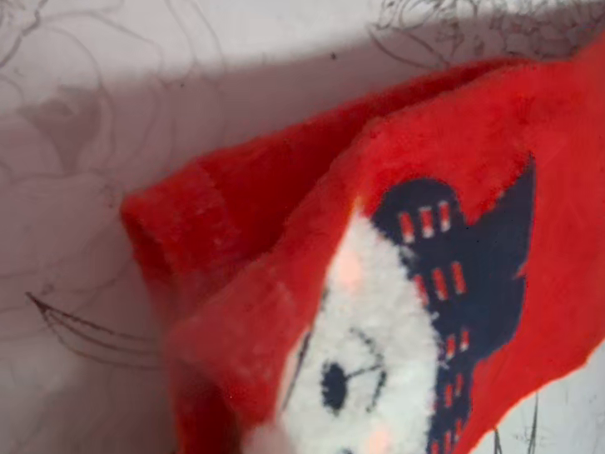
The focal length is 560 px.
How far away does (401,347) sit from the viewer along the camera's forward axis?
0.342 ft

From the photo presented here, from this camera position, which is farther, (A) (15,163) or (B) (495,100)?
(B) (495,100)

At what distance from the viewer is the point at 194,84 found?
0.324 feet

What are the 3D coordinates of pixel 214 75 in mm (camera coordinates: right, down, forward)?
(-17, -26, 101)

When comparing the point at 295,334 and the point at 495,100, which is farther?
the point at 495,100

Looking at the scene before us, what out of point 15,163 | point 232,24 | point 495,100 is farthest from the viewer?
point 495,100

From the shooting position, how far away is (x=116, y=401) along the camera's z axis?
0.320 ft

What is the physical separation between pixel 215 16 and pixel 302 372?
0.195 ft

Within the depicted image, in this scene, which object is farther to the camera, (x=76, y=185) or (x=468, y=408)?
(x=468, y=408)

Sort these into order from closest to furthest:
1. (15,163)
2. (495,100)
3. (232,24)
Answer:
(15,163) → (232,24) → (495,100)

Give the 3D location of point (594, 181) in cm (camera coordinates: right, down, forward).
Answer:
(6.9, -1.1, 16.1)

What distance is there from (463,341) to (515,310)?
0.065 ft

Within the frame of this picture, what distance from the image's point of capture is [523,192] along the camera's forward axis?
0.432ft

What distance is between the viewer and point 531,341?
15.1 centimetres

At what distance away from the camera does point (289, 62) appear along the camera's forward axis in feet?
0.370

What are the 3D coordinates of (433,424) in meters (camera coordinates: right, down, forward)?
(0.023, 0.035, 0.114)

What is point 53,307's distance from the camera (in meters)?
0.087

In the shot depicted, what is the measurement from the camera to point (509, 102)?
0.128 metres

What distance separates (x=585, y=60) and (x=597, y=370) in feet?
0.387

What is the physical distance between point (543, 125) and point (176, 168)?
83 millimetres

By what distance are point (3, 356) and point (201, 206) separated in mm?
39

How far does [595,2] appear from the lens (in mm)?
185

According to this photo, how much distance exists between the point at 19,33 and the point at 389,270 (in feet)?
0.229
